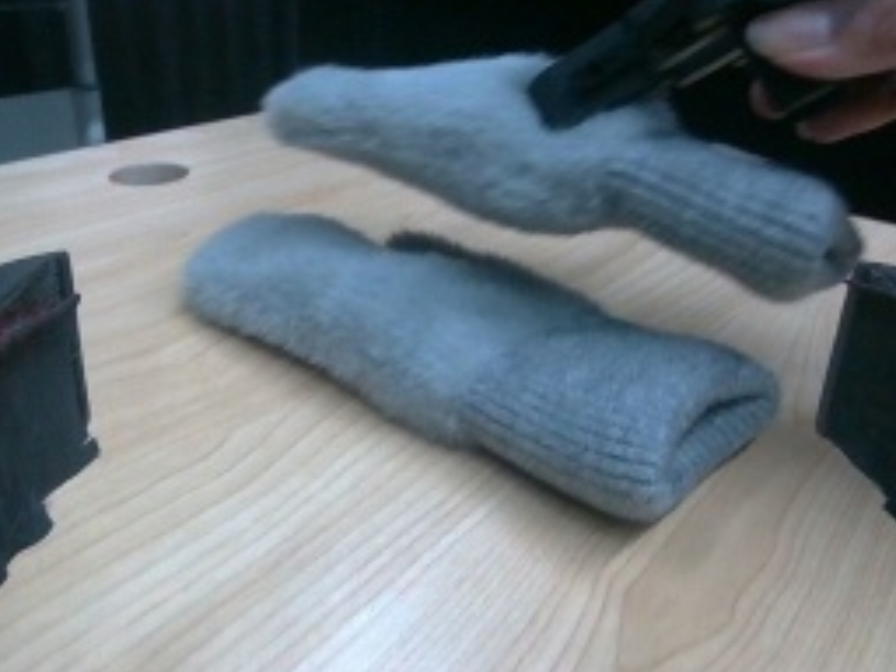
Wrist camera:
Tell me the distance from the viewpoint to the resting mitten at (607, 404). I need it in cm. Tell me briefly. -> Around 20.1 cm.
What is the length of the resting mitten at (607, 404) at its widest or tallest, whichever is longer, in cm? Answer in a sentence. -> I make the resting mitten at (607, 404) about 20.2 cm.
